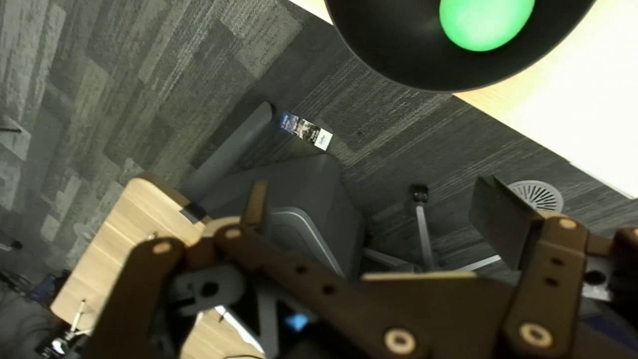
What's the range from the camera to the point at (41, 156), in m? approximately 2.069 metres
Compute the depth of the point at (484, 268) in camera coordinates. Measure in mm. approximately 1438 millimetres
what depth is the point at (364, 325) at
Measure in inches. approximately 2.9 inches
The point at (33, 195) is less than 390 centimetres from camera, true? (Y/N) Y
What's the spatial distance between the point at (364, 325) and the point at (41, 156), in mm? approximately 2563 millimetres
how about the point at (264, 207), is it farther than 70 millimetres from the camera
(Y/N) Y
